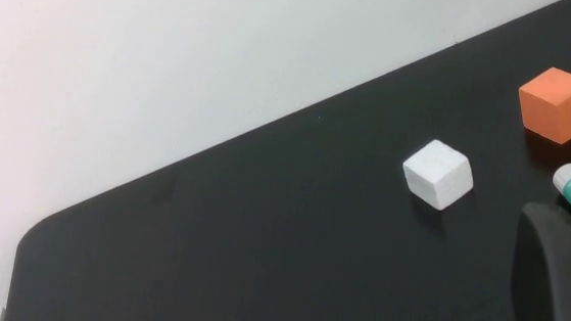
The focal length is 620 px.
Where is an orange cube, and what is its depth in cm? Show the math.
Position in the image: (557, 103)
Edge pixels: (554, 67), (559, 143)
Size in pixels = √((559 - 554)² + (143 - 67)²) = 76 px
Physical size ≈ 6.1 cm
Depth = focal length · physical size / size in pixels = 620 · 6.1 / 76 = 49.8 cm
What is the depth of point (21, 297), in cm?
49.6
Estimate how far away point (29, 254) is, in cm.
54.6
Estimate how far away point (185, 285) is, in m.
0.46
